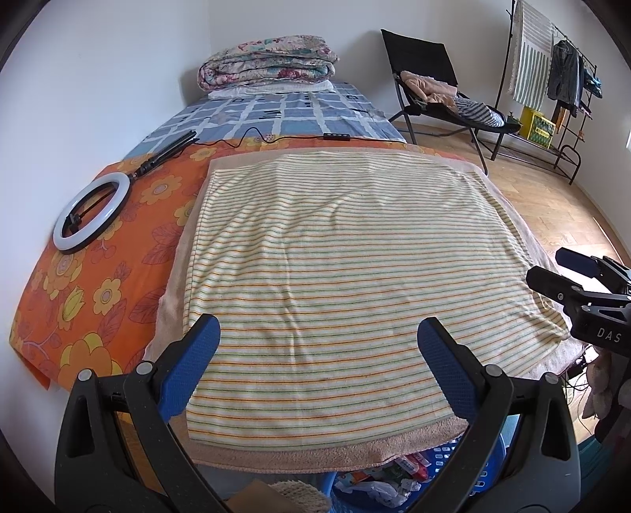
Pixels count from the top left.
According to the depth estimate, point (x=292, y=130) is 66.5 cm from the camera.
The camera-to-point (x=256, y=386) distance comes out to 19.4 cm.
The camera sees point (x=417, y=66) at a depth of 113.9 cm.
